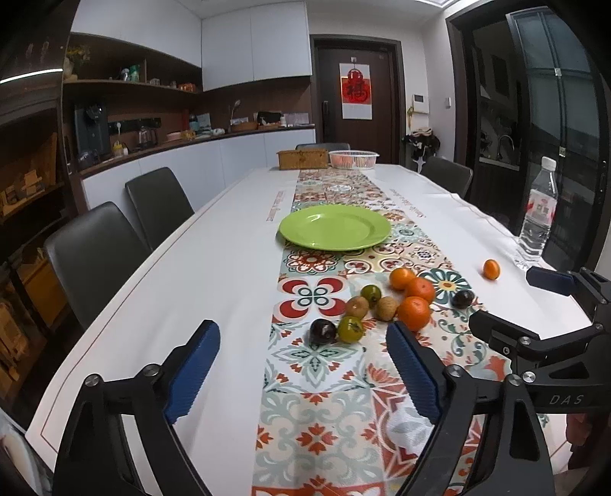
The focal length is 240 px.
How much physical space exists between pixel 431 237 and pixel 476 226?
0.616 feet

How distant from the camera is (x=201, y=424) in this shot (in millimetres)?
155

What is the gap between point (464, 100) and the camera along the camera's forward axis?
128.5 centimetres

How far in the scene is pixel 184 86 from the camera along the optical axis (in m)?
1.51

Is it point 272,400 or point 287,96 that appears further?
point 287,96

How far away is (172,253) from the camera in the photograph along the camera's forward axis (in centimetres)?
43.5

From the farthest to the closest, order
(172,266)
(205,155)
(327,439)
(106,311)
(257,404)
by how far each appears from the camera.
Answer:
1. (205,155)
2. (172,266)
3. (106,311)
4. (257,404)
5. (327,439)

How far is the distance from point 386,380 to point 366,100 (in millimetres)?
2649

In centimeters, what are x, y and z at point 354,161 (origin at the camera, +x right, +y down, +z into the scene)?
(25.1, -47.7, 105.9)

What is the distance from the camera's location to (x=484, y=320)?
0.354ft

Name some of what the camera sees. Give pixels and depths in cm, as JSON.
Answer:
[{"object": "wicker box", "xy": [303, 158], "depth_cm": 110.1}, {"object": "dark plum", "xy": [323, 331], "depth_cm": 22.6}, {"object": "bare green plate", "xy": [335, 228], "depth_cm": 46.8}, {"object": "white basket", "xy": [353, 158], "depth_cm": 104.6}]

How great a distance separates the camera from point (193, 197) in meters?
1.44

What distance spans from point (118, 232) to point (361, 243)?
2.623 feet

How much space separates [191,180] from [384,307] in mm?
1558

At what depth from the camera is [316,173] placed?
3.306 ft

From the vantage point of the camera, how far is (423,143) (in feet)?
5.99

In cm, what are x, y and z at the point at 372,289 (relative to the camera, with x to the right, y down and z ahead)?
(8.3, 3.6, 27.1)

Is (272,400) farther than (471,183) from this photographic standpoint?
No
